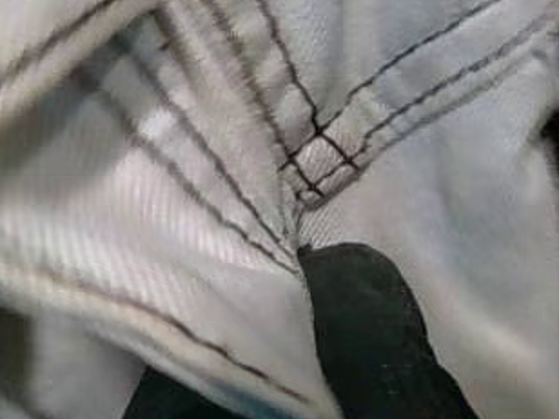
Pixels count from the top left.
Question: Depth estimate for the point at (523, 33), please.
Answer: Around 10.3 cm.

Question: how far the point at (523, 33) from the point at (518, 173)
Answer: Around 2.0 cm.

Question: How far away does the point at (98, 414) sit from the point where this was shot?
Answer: Around 8.8 cm.

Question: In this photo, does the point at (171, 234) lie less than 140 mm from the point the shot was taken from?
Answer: Yes.

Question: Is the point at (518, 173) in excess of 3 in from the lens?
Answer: Yes.

